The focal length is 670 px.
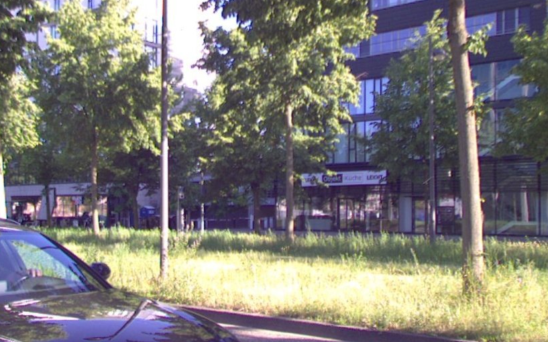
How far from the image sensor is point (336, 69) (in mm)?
24951

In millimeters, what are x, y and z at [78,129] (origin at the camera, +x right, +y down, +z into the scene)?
(-8427, -1739, 28124)

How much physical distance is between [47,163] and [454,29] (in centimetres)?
4584

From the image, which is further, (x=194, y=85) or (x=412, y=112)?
(x=194, y=85)

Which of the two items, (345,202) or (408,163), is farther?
(345,202)

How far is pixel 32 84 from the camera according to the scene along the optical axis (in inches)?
1135

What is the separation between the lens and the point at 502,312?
7373 mm

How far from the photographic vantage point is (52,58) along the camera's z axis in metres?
28.1

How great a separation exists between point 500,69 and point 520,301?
41.2m

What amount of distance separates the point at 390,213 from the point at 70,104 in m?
28.7

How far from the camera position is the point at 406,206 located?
4764 centimetres

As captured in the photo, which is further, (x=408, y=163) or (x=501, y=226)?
(x=501, y=226)

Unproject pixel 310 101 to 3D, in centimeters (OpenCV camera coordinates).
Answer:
(119, -230, 2333)

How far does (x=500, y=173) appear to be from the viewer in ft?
155

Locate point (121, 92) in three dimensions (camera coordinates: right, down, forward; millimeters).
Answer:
(-6222, -3121, 26870)

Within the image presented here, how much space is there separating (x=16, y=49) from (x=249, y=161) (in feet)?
81.7

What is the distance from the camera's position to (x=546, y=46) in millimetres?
17368

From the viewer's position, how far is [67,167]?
142ft

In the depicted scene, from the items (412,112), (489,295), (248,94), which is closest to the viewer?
(489,295)

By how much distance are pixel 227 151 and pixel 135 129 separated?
6.99 m

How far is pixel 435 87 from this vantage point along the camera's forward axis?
32148mm

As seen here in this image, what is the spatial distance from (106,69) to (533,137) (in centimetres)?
1752

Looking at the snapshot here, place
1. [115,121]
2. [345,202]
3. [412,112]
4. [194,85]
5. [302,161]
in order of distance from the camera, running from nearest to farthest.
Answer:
1. [115,121]
2. [412,112]
3. [302,161]
4. [345,202]
5. [194,85]
